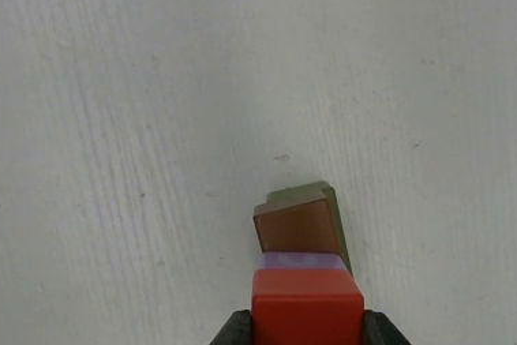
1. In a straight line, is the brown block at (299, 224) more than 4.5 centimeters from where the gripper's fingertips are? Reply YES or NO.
YES
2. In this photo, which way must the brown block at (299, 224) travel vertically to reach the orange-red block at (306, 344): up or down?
down
